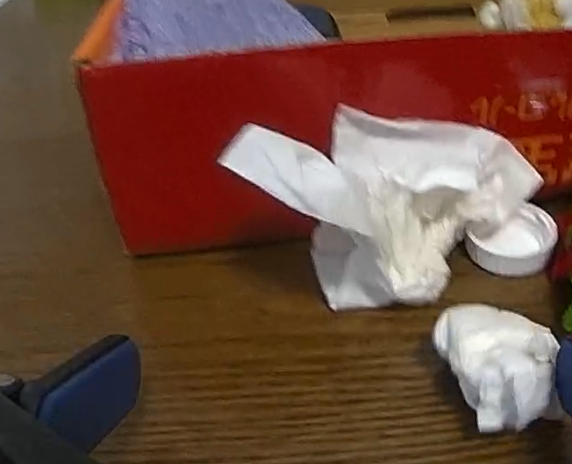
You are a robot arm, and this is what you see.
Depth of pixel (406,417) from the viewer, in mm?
164 millimetres
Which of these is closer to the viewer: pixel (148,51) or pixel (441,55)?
Pixel (441,55)
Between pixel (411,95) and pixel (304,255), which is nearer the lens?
Pixel (411,95)
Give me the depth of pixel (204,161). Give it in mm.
202 millimetres
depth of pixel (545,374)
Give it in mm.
141 millimetres
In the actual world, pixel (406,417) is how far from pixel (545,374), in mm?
39 millimetres
